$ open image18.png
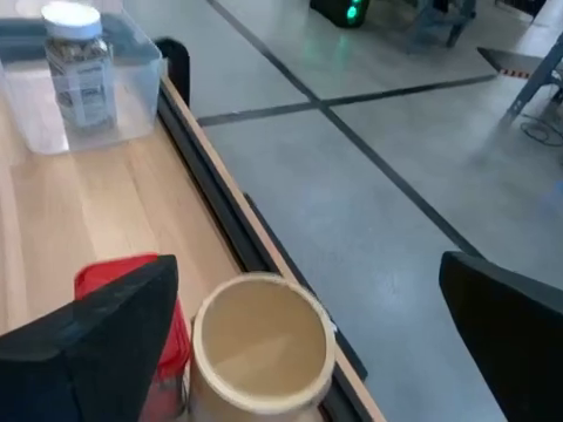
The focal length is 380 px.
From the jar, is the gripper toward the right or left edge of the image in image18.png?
right
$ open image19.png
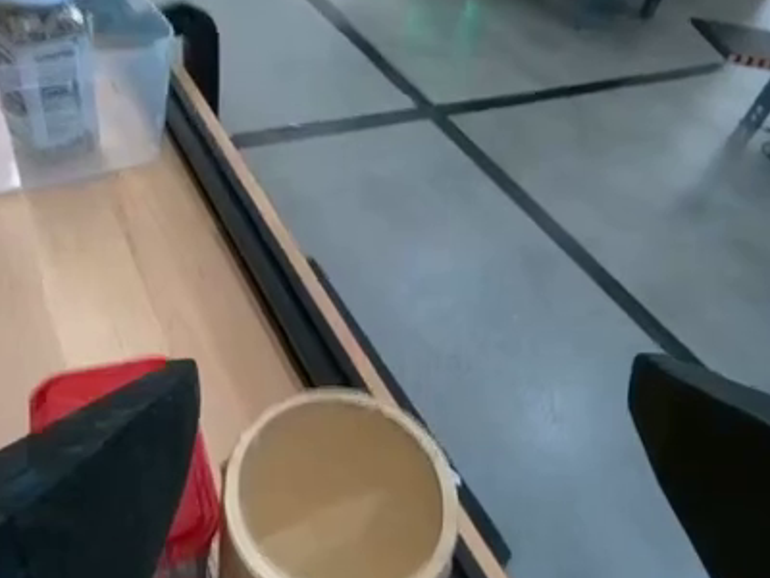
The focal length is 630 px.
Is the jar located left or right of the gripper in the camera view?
left
